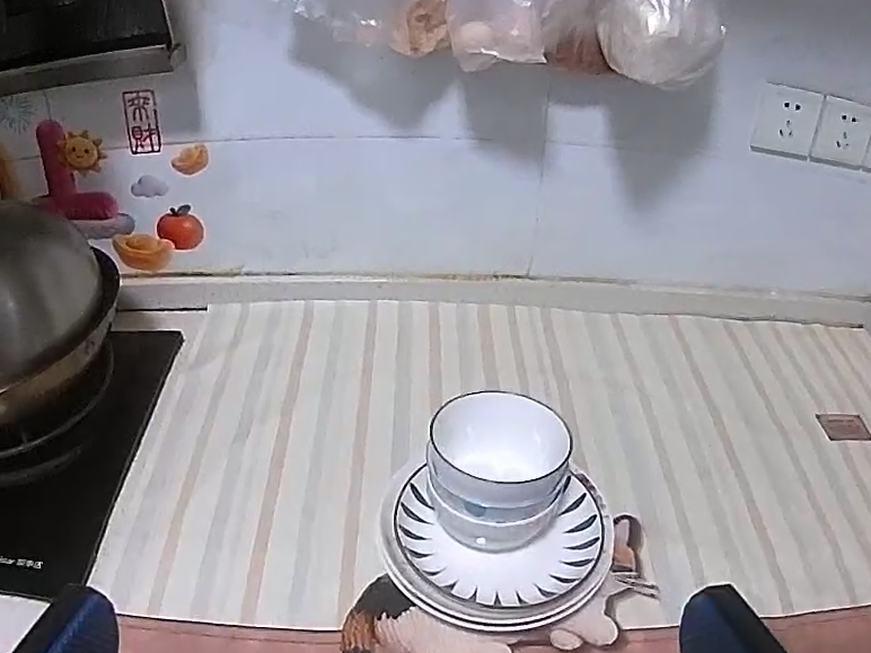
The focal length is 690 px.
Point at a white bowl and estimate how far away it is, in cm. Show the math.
Pixel: (500, 449)
Edges: (428, 446), (571, 454)
Size in pixels = sqrt((571 - 428)^2 + (454 - 446)^2) = 143 px
True size ≈ 11.2 cm
Distance from the camera = focal length * true size / size in pixels = 690 * 11.2 / 143 = 54.0 cm
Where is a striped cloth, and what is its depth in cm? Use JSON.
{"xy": [287, 423], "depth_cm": 71.5}
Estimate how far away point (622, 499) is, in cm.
64.4
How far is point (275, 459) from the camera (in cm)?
67.7
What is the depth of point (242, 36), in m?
0.66
